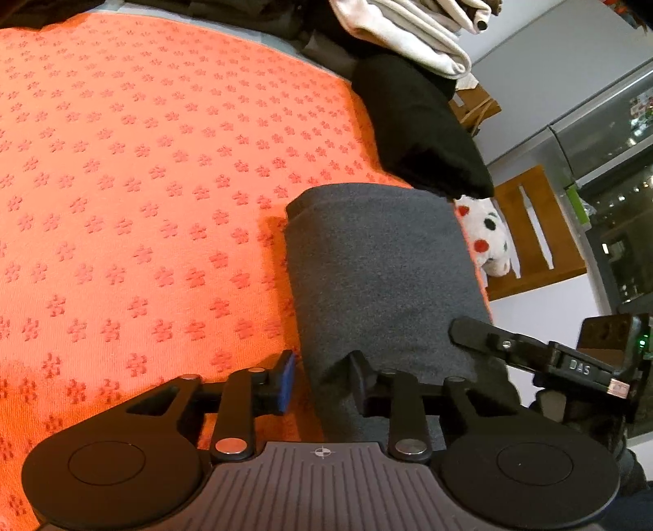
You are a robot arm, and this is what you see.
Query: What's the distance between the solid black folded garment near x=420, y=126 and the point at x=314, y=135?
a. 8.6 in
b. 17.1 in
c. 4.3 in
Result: c
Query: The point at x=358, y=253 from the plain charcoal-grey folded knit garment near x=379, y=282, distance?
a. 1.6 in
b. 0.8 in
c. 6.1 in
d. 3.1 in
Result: b
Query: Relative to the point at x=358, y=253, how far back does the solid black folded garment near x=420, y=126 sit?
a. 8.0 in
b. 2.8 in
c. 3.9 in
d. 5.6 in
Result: c
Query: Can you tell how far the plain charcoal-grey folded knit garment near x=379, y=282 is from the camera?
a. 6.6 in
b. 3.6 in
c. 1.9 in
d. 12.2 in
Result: a
